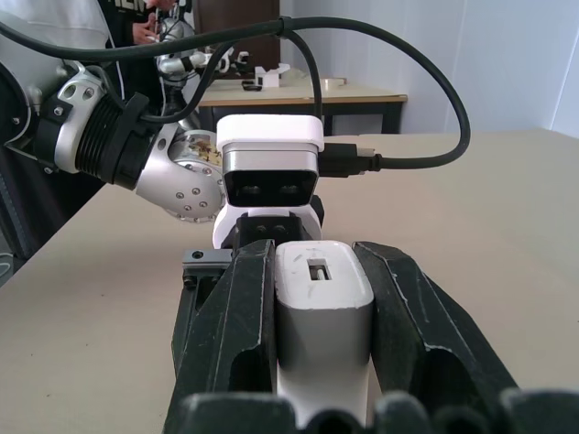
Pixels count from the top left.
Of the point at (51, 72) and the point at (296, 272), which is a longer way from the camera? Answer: The point at (51, 72)
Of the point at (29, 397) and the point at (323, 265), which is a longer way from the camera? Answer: The point at (29, 397)
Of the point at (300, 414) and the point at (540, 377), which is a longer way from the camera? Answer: The point at (540, 377)
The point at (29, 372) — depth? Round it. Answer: 0.19 meters
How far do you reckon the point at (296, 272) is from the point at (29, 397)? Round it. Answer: 0.18 meters
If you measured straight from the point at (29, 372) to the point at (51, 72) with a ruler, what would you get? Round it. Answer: 0.18 meters
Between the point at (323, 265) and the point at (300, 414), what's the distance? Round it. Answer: 0.04 meters
